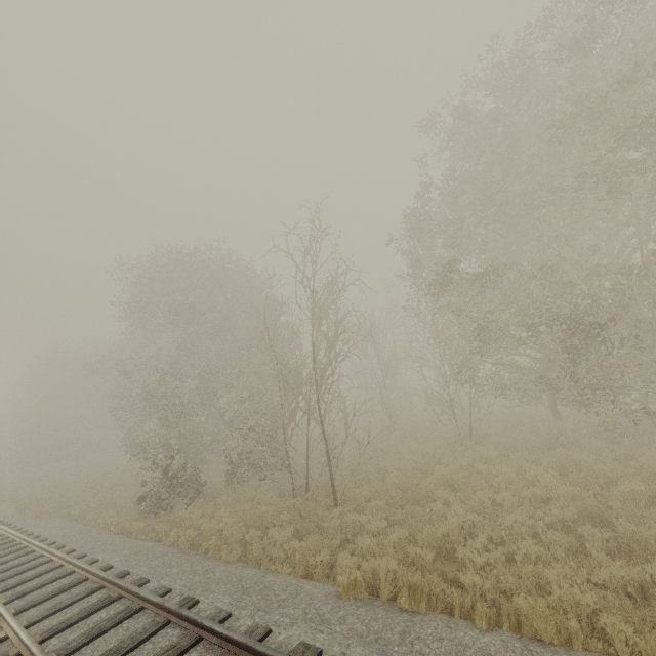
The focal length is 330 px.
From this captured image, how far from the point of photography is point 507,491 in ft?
29.3

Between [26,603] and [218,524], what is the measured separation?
4861mm

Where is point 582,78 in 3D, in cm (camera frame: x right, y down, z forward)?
(931, -913, 1199)

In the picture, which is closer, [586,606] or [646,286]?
[586,606]

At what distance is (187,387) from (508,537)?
18705 mm

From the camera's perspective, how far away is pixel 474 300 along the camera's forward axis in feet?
46.1

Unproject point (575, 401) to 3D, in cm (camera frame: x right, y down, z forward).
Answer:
(889, 263, 1178)

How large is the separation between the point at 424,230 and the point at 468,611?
15028mm

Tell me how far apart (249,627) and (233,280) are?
2064cm

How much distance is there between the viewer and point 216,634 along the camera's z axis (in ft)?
16.1

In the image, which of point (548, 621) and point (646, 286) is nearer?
point (548, 621)

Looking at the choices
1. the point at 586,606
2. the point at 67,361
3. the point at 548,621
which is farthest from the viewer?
the point at 67,361

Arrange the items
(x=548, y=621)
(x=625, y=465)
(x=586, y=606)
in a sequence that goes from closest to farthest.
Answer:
1. (x=548, y=621)
2. (x=586, y=606)
3. (x=625, y=465)

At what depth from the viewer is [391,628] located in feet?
15.5

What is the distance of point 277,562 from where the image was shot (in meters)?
7.37

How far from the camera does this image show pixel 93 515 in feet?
49.1

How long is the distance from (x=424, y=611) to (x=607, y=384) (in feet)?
34.5

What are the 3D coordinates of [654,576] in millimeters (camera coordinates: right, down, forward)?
(4739, 3608, 4762)

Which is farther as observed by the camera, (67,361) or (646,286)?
(67,361)

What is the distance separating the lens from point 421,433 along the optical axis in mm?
18938

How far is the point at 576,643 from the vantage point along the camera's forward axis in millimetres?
4062
